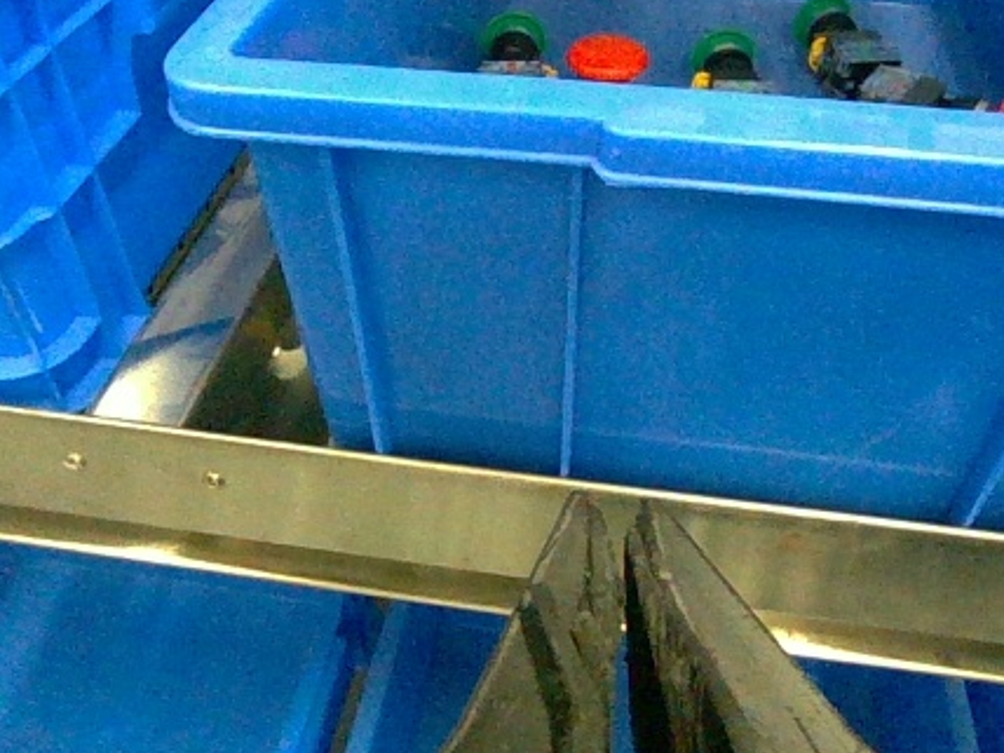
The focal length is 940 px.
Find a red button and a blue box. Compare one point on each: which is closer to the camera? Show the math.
Red button: pixel (601, 57), depth: about 53.6 cm
Blue box: pixel (48, 181), depth: about 33.8 cm
Compare the depths: 33.8 < 53.6
Closer: blue box
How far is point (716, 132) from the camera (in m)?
0.216
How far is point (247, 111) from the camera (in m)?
0.238
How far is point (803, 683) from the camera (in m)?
0.071
